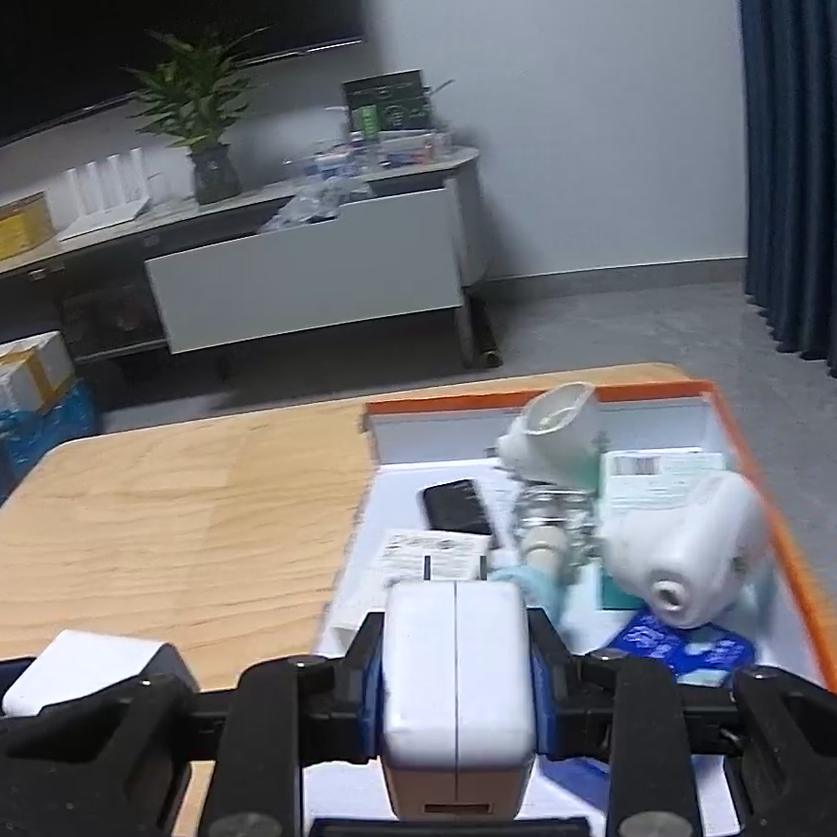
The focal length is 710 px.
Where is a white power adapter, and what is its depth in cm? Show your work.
Pixel: (458, 685)
Opposite edges: (383, 701), (533, 701)
Size in pixels = 533 - 383 = 150 px
True size ≈ 2.3 cm
Distance = focal length × true size / size in pixels = 710 × 2.3 / 150 = 10.9 cm
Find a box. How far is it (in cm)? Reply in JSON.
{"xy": [12, 229], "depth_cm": 143.3}
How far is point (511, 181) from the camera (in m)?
1.655
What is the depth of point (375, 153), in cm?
141.4
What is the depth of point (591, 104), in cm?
153.4
